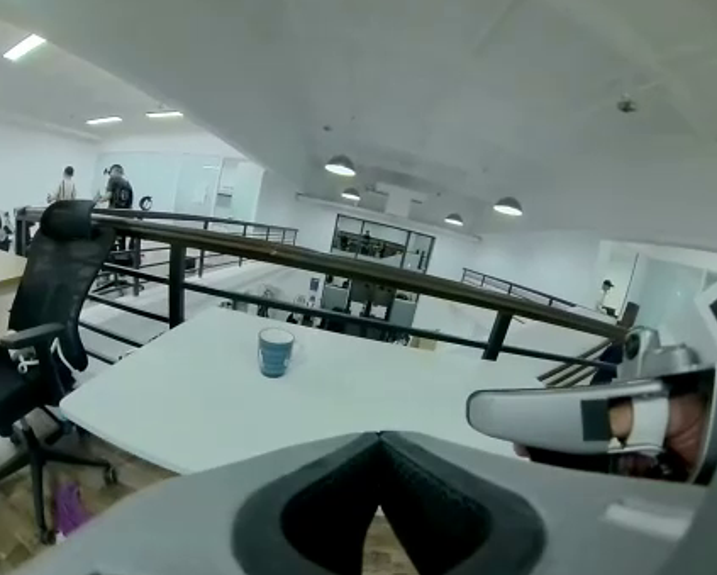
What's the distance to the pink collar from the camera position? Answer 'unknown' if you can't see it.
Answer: unknown
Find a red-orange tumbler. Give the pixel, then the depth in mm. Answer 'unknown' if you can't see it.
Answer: unknown
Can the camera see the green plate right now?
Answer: no
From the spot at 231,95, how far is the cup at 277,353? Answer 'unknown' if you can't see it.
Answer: 3696 millimetres
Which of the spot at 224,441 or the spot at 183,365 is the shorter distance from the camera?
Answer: the spot at 224,441
